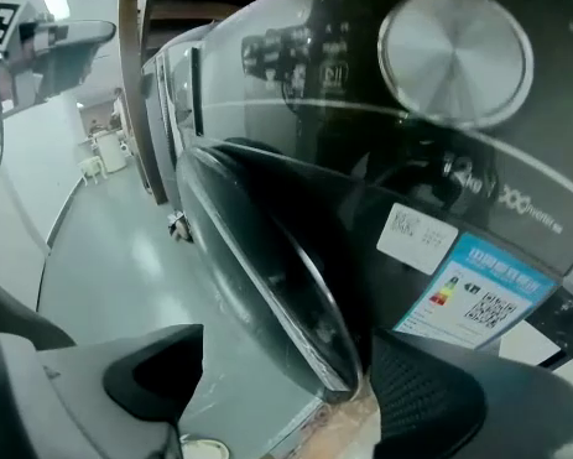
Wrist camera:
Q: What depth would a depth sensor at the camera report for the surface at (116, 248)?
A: Its depth is about 44.0 in.
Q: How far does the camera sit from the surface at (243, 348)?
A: The camera is 25.3 in from the surface at (243, 348).
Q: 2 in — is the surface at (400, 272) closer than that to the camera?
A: No
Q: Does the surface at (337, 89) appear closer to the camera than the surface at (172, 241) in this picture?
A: Yes
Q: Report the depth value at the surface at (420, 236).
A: It's about 3.5 in away.
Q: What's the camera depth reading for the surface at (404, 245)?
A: Maybe 3.9 in.
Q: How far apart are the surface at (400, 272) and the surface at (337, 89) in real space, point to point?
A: The distance is about 4.6 in.
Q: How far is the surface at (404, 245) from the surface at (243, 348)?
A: I'd say 29.5 in.
